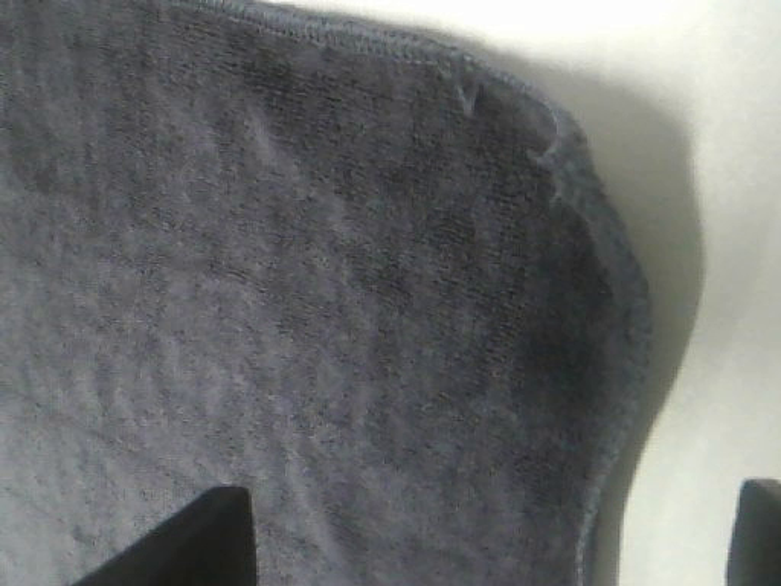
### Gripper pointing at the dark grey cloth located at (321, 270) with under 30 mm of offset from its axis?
no

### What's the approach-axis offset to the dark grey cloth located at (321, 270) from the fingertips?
7.9 cm

